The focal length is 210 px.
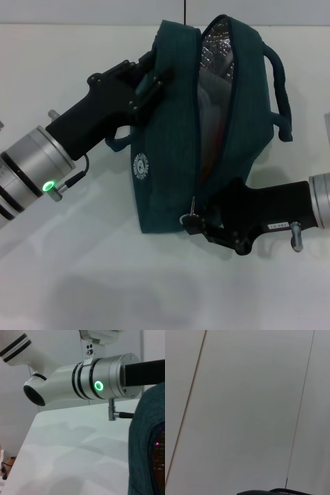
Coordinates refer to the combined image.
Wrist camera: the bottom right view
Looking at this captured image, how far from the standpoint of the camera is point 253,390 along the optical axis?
1.675ft

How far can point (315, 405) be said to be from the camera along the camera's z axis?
72.7 cm

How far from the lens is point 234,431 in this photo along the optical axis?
0.473 metres

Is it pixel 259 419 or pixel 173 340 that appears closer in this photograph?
pixel 173 340

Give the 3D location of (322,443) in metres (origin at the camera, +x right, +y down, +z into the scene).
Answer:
(0.278, 0.117, 0.780)

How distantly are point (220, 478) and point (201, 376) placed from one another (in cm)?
22.0

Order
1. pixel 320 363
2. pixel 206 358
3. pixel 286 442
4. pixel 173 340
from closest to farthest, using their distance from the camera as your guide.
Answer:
pixel 173 340 → pixel 206 358 → pixel 286 442 → pixel 320 363

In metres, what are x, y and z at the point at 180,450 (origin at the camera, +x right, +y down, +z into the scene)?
(-0.122, 0.070, 0.387)

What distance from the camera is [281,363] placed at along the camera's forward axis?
0.582 metres

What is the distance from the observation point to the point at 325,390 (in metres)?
0.774

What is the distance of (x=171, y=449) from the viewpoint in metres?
0.374

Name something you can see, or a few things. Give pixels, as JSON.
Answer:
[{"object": "bag", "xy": [275, 491]}]

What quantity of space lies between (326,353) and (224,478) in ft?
1.882

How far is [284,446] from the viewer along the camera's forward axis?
61.2 cm

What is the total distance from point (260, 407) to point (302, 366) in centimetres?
23.1

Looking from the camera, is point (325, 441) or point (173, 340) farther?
point (325, 441)

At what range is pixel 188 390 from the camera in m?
0.391

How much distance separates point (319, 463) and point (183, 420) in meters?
0.572
